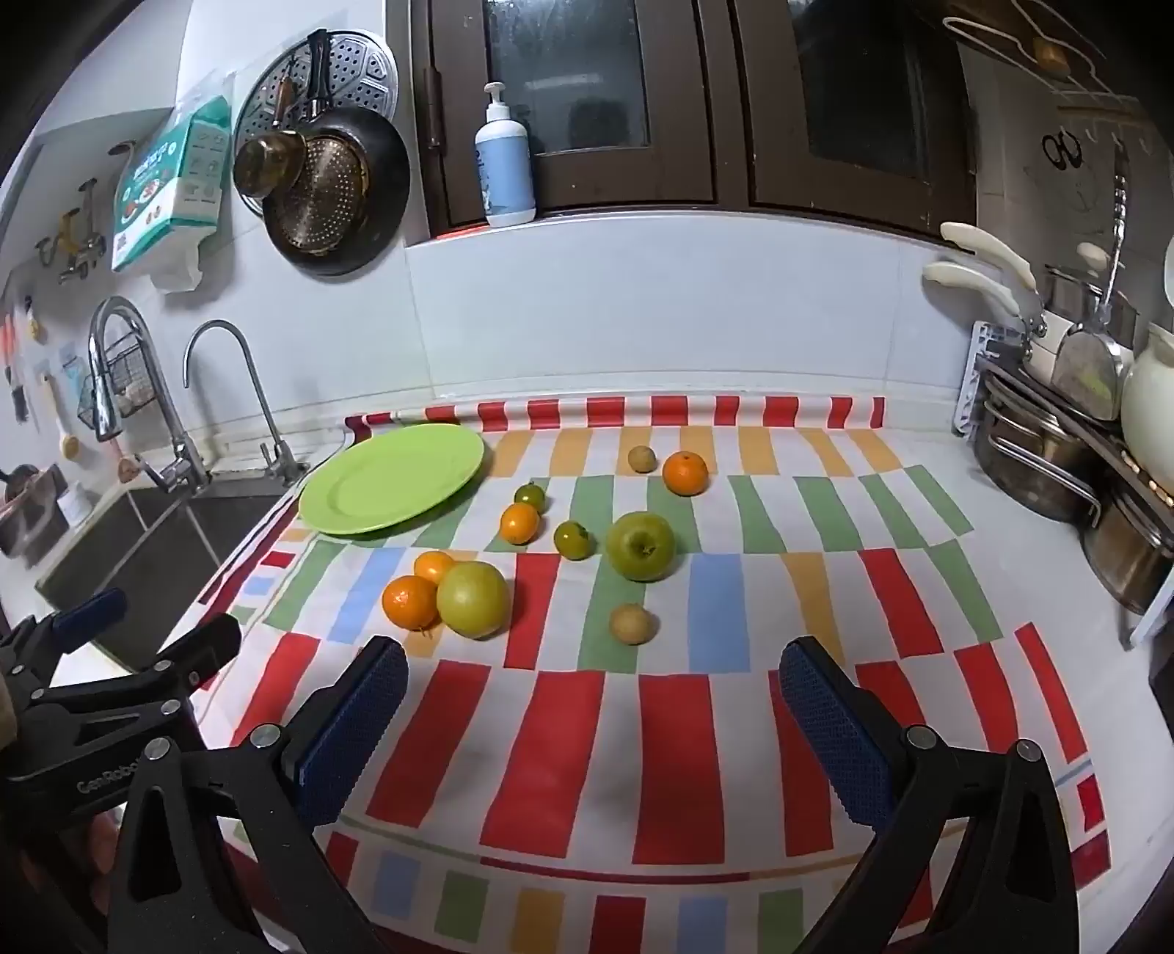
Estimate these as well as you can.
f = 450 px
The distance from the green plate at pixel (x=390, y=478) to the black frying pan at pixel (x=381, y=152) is 383 mm.
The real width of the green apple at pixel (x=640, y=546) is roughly 49 mm.
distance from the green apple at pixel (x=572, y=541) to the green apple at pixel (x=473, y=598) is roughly 95 mm
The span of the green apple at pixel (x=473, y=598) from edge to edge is 48 mm.
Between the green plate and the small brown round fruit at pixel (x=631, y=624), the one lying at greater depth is the green plate.
